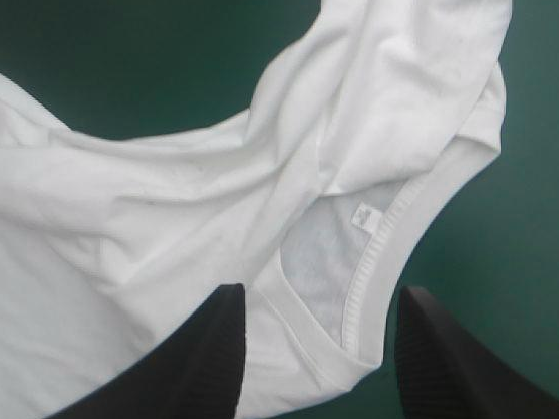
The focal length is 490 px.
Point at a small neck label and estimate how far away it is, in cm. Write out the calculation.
Position in the image: (366, 215)
Opposite edges: (355, 213), (378, 224)
Size in the image = √((378 − 355)² + (224 − 213)²) = 25 px
Physical size ≈ 1.6 cm
Distance from the camera = focal length × physical size ÷ size in the image = 490 × 1.6 ÷ 25 = 31.4 cm
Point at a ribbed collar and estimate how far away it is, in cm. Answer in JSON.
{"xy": [381, 268], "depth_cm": 30.3}
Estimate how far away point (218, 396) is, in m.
0.096
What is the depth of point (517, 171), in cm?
29.4
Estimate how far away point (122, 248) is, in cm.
34.1
